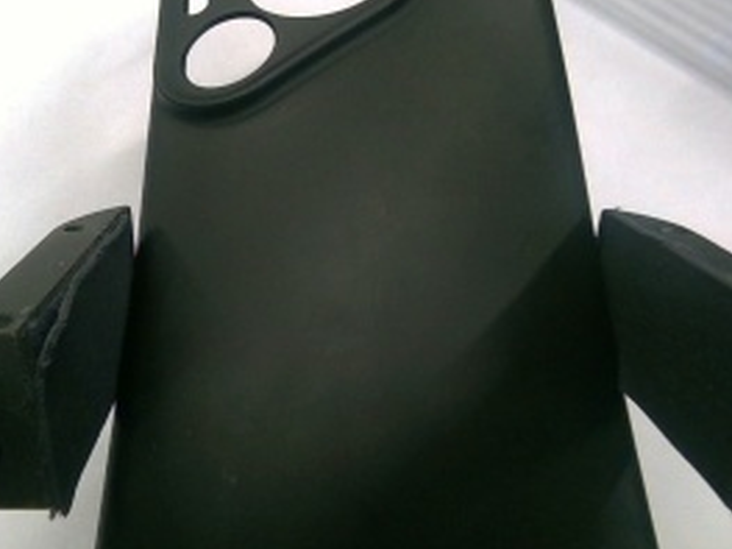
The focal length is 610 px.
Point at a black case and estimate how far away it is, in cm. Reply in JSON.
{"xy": [371, 419], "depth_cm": 7.8}
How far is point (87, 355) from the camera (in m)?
0.079
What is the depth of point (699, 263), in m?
0.071
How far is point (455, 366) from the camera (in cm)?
7.9
